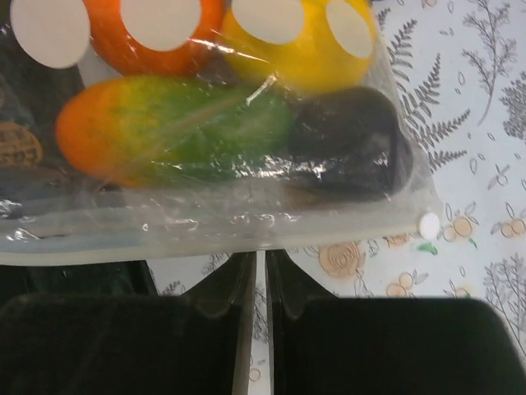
Is the mango located at (137, 131) more than 0.02 m wide, edge to edge?

yes

length the mango located at (137, 131) please
Measure in metres.

~0.106 m

Calculate the distance from the mango located at (137, 131) to the food located at (311, 65). Measure in metres.

~0.081 m

